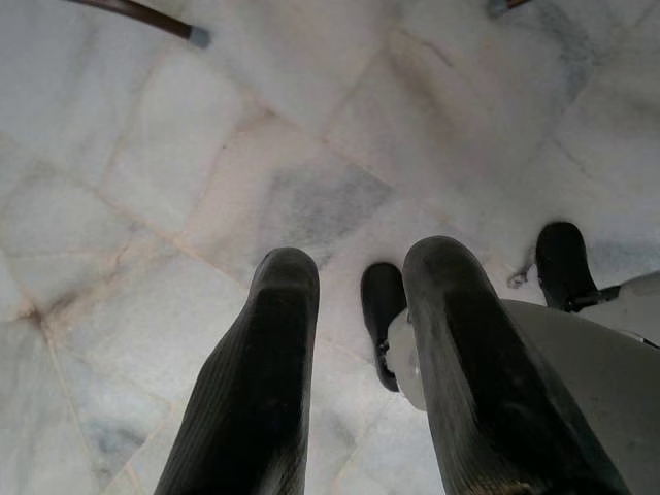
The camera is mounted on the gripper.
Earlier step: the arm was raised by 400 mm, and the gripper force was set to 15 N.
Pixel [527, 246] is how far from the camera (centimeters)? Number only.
64.8
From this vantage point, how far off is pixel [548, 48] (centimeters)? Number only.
63.1
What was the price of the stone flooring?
The photo cannot show that.
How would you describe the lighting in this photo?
Rather dim and soft.
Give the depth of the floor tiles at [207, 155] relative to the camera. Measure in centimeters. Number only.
65.1
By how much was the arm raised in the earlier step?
The arm was raised by 400 mm.
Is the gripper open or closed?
The gripper is open.
